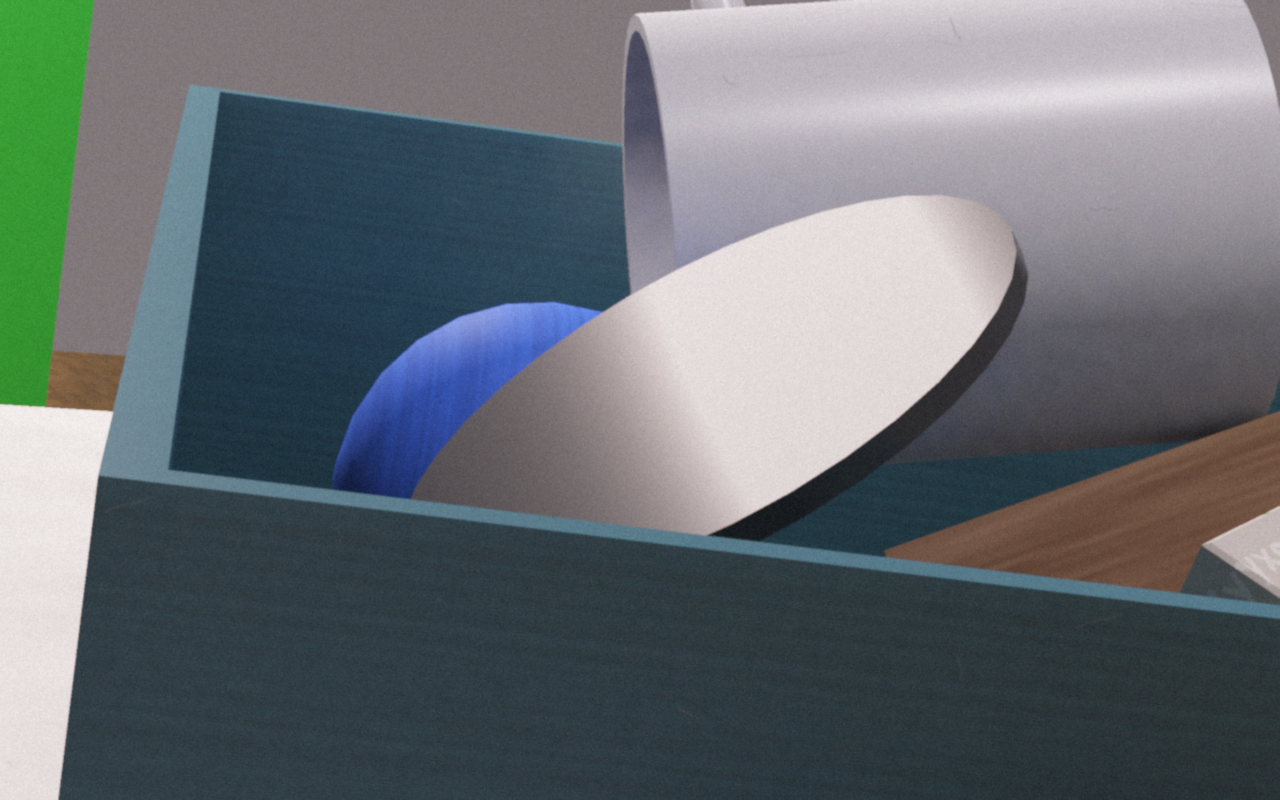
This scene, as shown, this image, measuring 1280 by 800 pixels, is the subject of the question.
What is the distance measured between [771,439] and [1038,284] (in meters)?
0.160

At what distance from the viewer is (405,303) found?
2.338 ft

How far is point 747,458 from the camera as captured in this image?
447mm

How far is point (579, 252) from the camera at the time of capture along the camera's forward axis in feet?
2.345

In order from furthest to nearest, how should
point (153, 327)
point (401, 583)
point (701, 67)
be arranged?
point (701, 67)
point (153, 327)
point (401, 583)

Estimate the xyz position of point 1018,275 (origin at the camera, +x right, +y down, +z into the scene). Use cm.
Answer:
(5.1, -1.7, 45.9)

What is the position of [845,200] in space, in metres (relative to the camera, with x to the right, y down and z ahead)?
(0.036, -0.035, 0.592)

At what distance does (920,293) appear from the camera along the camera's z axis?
46.6cm

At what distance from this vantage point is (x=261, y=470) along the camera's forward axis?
2.348 feet

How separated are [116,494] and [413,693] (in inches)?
1.34

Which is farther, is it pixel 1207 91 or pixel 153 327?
pixel 1207 91

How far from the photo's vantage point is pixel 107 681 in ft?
1.045

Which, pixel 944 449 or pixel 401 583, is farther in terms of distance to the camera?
pixel 944 449

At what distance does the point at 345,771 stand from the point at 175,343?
0.085 m

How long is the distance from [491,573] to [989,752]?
5.2cm

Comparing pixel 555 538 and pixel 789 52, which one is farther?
pixel 789 52

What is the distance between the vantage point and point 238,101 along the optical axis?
0.701 metres

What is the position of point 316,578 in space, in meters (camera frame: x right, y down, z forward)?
(-0.030, 0.017, 0.319)

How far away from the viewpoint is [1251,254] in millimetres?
600

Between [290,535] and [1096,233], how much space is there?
0.304m

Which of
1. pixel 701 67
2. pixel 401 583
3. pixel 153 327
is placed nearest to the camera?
pixel 401 583

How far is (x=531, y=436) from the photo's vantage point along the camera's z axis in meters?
0.491
